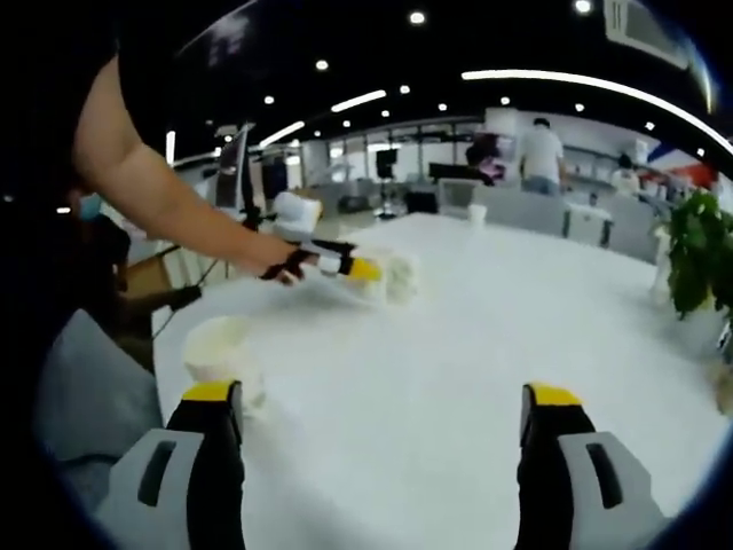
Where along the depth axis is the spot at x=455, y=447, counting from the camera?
The depth is 17.3 centimeters.
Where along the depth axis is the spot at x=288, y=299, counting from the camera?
The depth is 45.2 centimeters.
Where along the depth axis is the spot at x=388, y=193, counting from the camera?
The depth is 533.8 centimeters.
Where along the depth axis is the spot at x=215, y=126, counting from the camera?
The depth is 360.2 centimeters.
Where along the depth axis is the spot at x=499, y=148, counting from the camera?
The depth is 240.4 centimeters.
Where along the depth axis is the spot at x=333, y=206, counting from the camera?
The depth is 529.7 centimeters.
